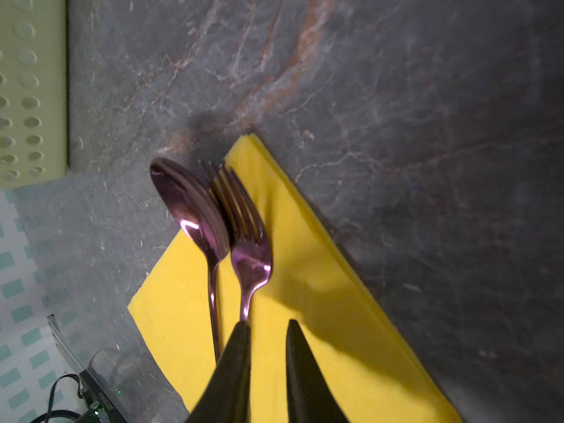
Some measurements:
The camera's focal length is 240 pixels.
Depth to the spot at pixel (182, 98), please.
0.107 m

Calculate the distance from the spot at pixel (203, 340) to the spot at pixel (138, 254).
0.080 m

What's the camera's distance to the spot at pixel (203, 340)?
0.153 m

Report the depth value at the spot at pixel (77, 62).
0.148 m

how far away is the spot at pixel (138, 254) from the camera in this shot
0.177 m

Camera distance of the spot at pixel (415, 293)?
0.078 m

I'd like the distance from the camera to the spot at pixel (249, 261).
0.106 m

